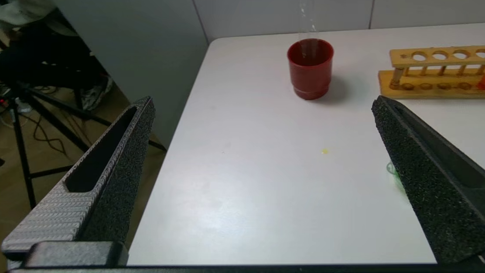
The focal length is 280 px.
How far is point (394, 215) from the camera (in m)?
0.384
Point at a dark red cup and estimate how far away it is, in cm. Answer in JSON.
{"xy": [314, 88], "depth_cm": 51.5}
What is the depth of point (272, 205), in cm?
42.9
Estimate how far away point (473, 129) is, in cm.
43.7
